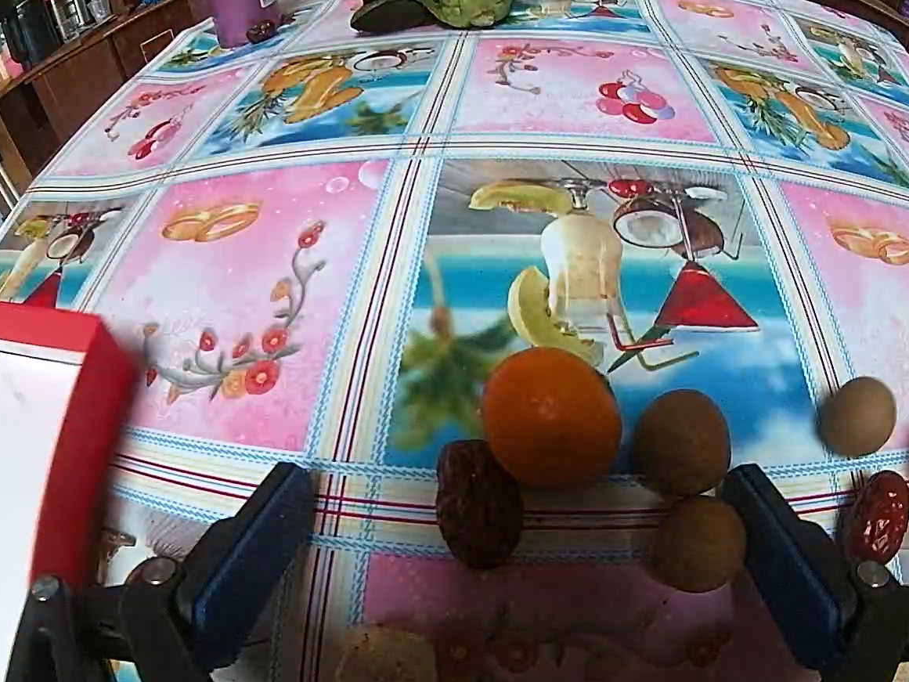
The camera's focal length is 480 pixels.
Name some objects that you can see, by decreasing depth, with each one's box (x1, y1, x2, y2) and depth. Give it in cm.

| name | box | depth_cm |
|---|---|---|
| dried red date | [246, 19, 277, 45] | 30.3 |
| dried red date | [436, 440, 523, 569] | 9.7 |
| orange fruit | [481, 347, 622, 488] | 9.3 |

